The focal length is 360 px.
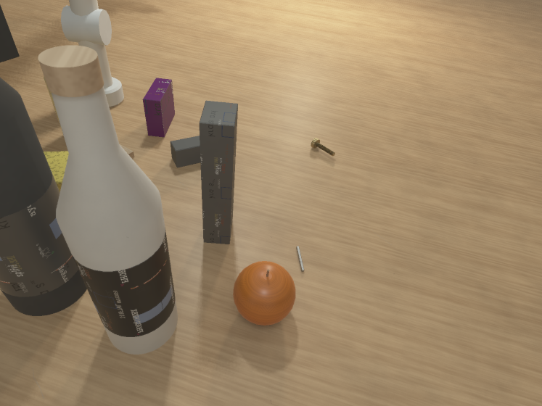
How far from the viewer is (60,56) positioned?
198 millimetres

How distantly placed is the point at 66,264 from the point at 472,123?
841 millimetres

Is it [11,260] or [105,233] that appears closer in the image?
[105,233]

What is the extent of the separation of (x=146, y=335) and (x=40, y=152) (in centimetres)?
19.7

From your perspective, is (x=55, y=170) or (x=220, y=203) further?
(x=55, y=170)

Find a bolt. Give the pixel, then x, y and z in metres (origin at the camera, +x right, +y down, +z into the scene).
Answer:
(317, 144), at (0.087, -0.109, 0.678)

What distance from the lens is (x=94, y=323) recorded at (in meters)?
0.399

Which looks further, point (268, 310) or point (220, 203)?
point (220, 203)

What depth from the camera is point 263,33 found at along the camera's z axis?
109.7 centimetres

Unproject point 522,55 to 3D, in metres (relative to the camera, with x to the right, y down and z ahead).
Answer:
(0.817, -0.481, 1.191)

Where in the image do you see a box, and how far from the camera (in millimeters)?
(218,169), 407 millimeters

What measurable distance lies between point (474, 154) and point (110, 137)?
71.7 centimetres

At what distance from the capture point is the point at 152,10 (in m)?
1.144

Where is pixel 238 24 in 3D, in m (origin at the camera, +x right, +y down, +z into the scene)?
(-0.103, -0.561, 1.133)

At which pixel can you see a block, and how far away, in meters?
[186,151], 0.590 meters

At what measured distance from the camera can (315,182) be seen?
2.020 feet

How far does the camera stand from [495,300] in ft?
1.575

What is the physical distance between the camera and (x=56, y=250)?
35.7cm

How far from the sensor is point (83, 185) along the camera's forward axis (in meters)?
0.237

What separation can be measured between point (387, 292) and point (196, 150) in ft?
1.197
